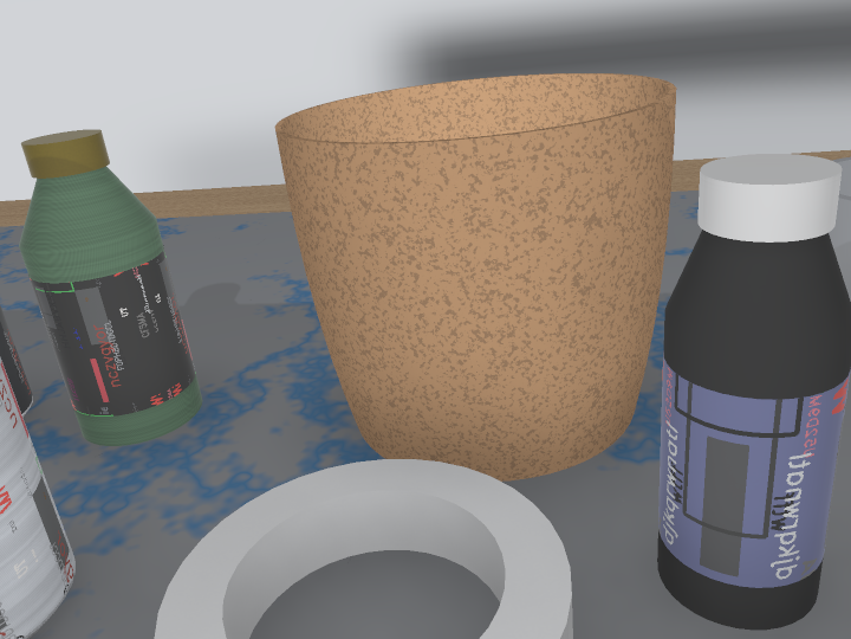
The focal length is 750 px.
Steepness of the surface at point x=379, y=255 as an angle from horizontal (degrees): 88
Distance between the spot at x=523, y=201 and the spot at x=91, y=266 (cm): 17.6
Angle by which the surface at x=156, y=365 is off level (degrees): 90
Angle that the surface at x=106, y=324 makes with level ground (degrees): 90
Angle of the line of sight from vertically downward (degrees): 66
